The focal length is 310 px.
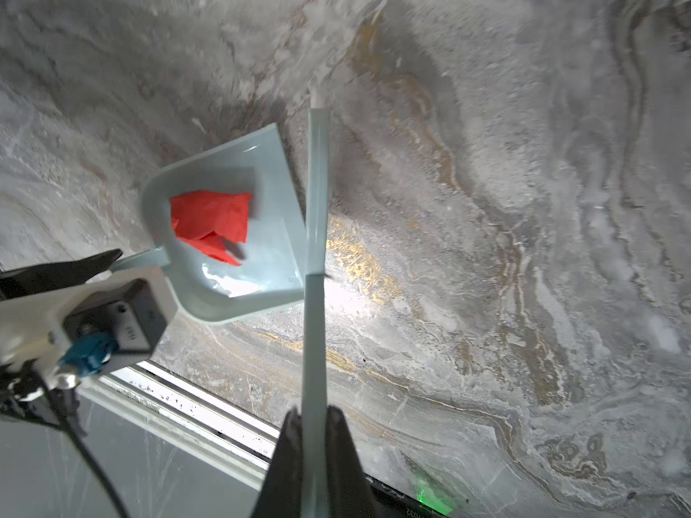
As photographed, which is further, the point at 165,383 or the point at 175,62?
the point at 165,383

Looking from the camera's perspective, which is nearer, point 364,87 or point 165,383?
point 364,87

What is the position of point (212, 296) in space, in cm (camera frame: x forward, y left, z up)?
(26.5, 11.8, -3.1)

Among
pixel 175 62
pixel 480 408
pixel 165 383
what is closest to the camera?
pixel 175 62

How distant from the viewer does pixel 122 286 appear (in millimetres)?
141

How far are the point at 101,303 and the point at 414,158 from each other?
209mm

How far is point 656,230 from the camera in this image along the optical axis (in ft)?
0.763

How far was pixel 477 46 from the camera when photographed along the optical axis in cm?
20.9

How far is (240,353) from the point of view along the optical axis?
0.998 feet

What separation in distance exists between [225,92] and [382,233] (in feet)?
0.530

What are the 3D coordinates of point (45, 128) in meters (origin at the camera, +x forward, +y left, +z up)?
(0.255, 0.276, 0.112)

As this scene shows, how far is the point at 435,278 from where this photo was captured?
259 millimetres

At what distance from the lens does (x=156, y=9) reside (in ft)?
0.716

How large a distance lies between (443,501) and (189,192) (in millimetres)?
364

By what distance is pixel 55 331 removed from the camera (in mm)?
126

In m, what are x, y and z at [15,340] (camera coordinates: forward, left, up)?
(0.138, 0.163, -0.038)

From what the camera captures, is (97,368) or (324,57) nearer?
(97,368)

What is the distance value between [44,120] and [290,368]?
314 mm

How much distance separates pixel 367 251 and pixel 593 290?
0.165 metres

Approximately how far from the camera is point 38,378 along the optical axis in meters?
0.125

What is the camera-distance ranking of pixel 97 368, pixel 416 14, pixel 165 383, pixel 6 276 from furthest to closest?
pixel 165 383 → pixel 416 14 → pixel 6 276 → pixel 97 368

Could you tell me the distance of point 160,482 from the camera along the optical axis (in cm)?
37.0

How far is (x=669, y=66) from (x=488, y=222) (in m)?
0.124
